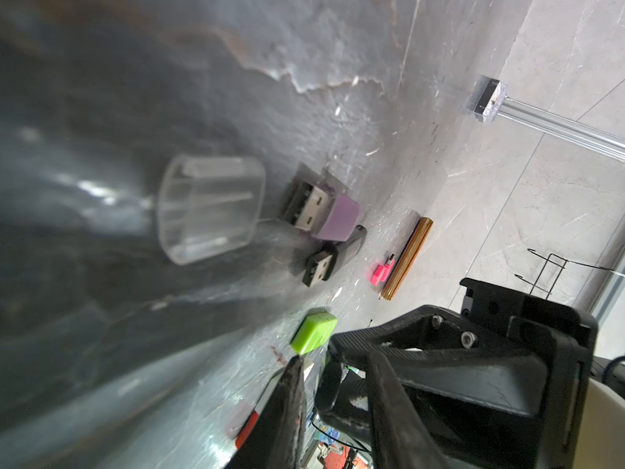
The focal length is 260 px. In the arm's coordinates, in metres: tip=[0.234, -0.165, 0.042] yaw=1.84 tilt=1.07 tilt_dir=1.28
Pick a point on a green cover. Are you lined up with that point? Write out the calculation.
Green cover: pixel (313, 333)
Going straight down, the gripper lands at: (334, 370)
Error right in the image ≈ 0.013 m (measured in the arm's xy plane; from this camera angle, the point appears left of the landing spot)
Error up in the image ≈ -0.043 m (measured in the arm's xy plane; from this camera angle, the point appears above the landing spot)
Image right, in the arm's axes = (cos(yaw), sin(yaw)) = (cos(1.84), sin(1.84)) = (-0.266, 0.964)
Image up, in the arm's axes = (-sin(yaw), cos(yaw)) = (-0.964, -0.266)
Move = error right * image right + error up * image up = 0.013 * (-0.266, 0.964) + (-0.043) * (-0.964, -0.266) = (0.038, 0.024) m
Target = tip + move = (0.234, -0.165) + (0.038, 0.024) = (0.272, -0.141) m
Distance to move = sqrt(0.038^2 + 0.024^2) = 0.045 m
Lined up (within 0.02 m)? 0.045 >= 0.02, so no
